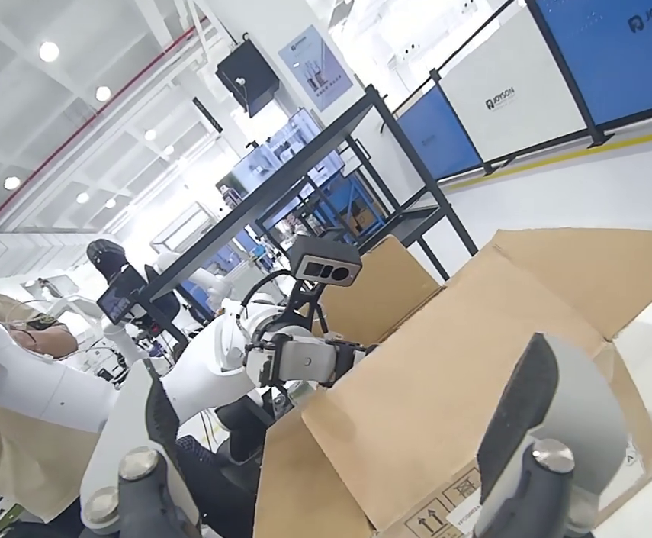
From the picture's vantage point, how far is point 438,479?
0.259 metres

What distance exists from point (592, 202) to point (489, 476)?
95.59 inches

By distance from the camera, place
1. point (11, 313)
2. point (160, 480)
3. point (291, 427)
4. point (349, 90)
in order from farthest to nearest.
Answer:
point (349, 90), point (11, 313), point (291, 427), point (160, 480)

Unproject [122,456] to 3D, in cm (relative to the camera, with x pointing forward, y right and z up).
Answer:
(8.3, -4.8, -4.5)

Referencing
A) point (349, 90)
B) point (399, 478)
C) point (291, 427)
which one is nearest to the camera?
point (399, 478)

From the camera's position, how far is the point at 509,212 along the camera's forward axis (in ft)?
8.656

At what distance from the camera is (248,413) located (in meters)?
1.478

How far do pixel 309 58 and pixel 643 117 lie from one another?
2779 millimetres

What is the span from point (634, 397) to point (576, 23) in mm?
2984

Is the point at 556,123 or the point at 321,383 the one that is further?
the point at 556,123

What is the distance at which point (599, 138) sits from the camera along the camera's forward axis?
263.7 cm

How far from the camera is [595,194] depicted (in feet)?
6.674

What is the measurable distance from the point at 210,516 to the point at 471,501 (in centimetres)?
105.0

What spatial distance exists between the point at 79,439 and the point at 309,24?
152.21 inches

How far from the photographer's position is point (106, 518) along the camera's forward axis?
0.239ft

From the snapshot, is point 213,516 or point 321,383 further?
point 213,516

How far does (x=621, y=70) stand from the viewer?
7.418 ft

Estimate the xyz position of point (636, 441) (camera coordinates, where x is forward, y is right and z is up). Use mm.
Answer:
(273, 270, -149)

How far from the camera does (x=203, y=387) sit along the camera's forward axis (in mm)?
487

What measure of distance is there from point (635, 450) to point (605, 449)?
1.035 feet

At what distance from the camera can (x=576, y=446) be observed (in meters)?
0.069

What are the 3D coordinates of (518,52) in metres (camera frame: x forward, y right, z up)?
(2.808, 1.429, 1.603)

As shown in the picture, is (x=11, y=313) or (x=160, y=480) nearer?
(x=160, y=480)
